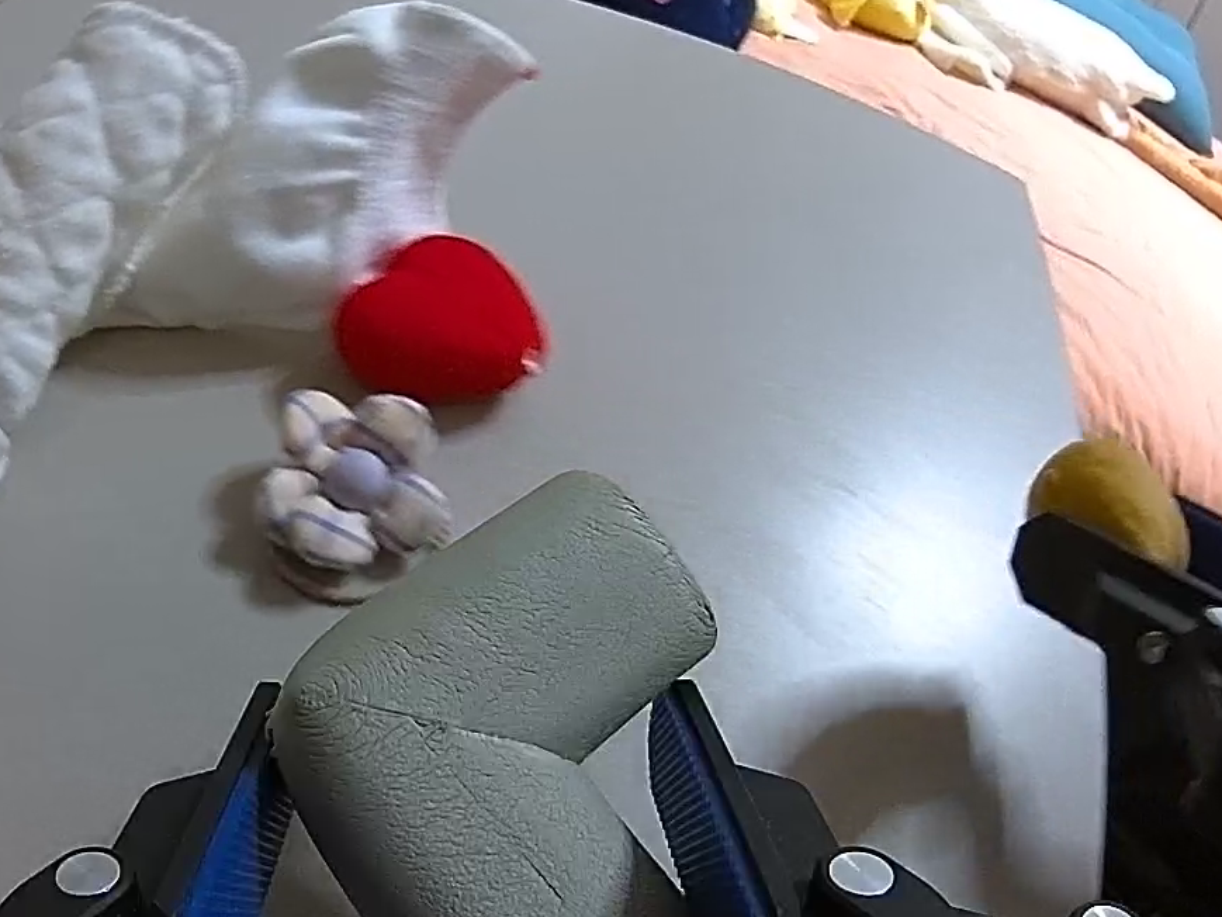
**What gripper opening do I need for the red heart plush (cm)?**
4.4

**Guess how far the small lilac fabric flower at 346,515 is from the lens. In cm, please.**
17.0

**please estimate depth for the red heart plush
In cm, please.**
19.1

